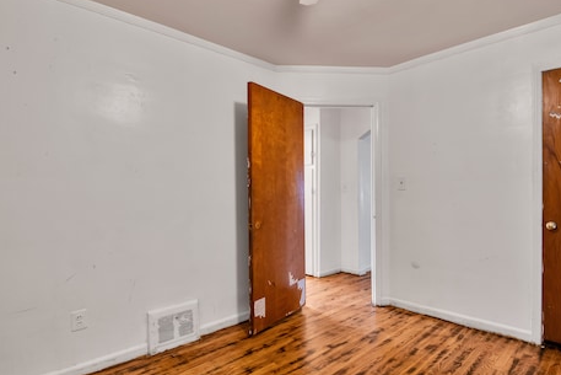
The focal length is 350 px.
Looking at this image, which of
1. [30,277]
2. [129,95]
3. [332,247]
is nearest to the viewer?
[30,277]

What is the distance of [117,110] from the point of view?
251 cm

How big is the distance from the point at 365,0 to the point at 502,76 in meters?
1.28

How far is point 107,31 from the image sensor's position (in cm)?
249

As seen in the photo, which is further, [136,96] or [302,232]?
[302,232]

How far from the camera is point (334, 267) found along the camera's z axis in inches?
188

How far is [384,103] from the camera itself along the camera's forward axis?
11.0 feet

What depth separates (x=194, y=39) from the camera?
2.87m

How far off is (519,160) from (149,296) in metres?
2.91

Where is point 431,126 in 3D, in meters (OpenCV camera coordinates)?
(1.37, -0.55, 3.02)

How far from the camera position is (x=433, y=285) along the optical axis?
116 inches

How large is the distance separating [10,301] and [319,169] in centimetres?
336

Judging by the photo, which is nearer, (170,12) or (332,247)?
(170,12)

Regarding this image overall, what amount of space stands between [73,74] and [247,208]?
5.09 ft

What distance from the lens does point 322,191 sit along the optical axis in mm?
4617

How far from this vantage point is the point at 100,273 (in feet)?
7.82

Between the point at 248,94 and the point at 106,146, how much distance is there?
3.50ft

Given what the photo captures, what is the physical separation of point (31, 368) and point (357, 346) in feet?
6.68

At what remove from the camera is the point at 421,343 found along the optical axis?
8.01ft

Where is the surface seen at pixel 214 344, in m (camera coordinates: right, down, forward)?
(-0.49, 1.20, 2.64)

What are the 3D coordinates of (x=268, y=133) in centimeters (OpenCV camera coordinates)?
(-8, -45, 298)

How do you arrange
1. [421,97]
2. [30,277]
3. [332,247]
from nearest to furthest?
[30,277]
[421,97]
[332,247]
